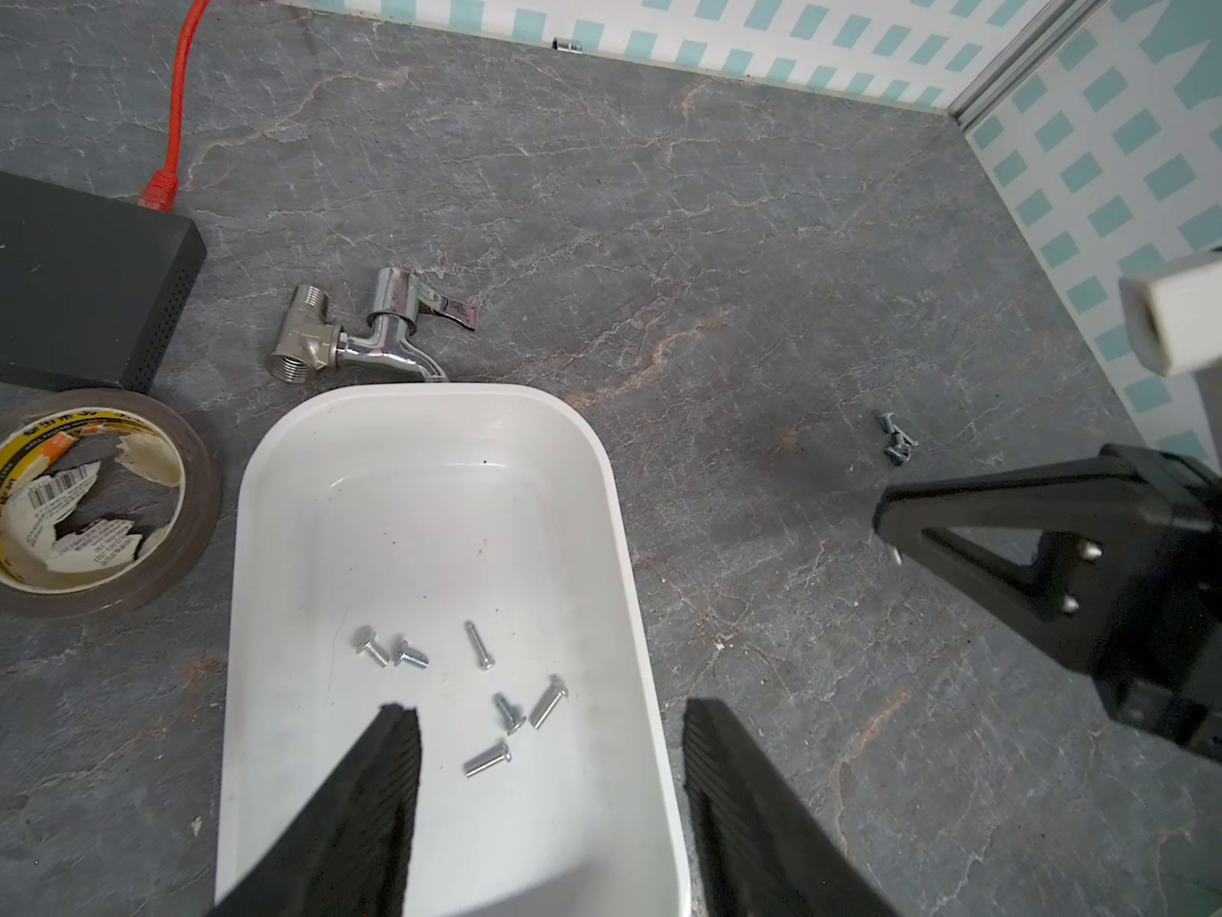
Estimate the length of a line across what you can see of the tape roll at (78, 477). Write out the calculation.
True span: about 9.8 cm
Endpoints: (78, 390), (78, 617)
Span in the image = 617 - 390 = 227 px
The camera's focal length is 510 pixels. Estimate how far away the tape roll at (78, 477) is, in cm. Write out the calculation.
Depth = focal length * true span / span in the image = 510 * 9.8 / 227 = 22.0 cm
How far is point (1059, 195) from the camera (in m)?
0.636
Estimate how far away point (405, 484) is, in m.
0.284
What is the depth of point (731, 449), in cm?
35.7
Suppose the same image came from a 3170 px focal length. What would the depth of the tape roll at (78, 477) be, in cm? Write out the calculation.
Depth = focal length * true span / span in the image = 3170 * 9.8 / 227 = 136.9 cm
